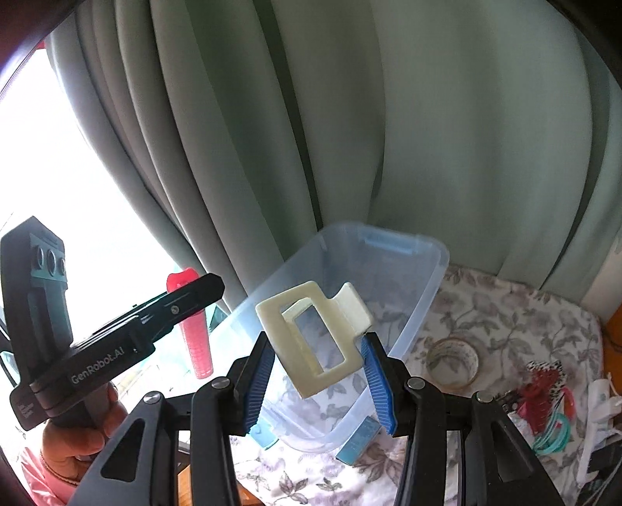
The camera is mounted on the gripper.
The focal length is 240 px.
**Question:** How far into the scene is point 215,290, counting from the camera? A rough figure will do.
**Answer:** 14 cm

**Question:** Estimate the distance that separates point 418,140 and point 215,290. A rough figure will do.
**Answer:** 34 cm

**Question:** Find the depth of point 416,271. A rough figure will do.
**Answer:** 35 cm

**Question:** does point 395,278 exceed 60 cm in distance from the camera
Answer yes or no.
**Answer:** no

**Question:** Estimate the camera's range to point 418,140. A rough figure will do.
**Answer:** 30 cm

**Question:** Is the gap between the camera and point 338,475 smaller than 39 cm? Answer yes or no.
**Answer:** yes

